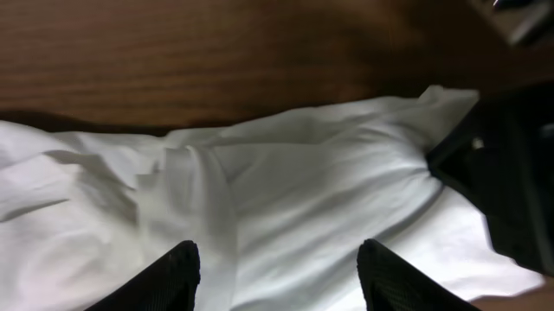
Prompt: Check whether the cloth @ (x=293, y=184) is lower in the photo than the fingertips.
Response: No.

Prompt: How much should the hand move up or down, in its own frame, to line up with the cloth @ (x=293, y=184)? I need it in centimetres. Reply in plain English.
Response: Move 2.5 centimeters down.

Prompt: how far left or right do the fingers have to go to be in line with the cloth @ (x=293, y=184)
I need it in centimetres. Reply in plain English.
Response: Estimate: 0.9 centimeters right.

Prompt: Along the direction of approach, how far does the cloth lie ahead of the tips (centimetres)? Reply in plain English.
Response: Looks like 8.6 centimeters.

